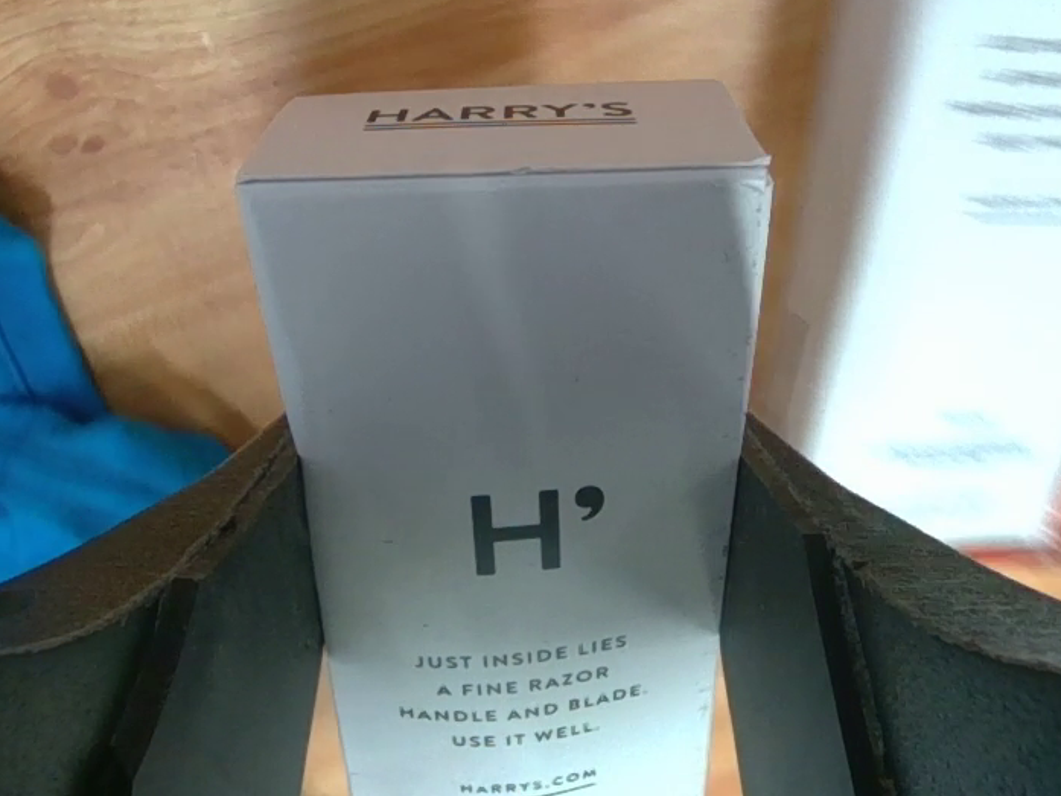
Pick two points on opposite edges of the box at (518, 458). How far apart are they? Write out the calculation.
True span ≈ 5.1 cm
Edge pixels: (302, 458), (737, 458)
Span in the image = 737 − 302 = 435 px
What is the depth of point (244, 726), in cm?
9.2
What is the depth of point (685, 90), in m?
0.118
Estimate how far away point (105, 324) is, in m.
0.195
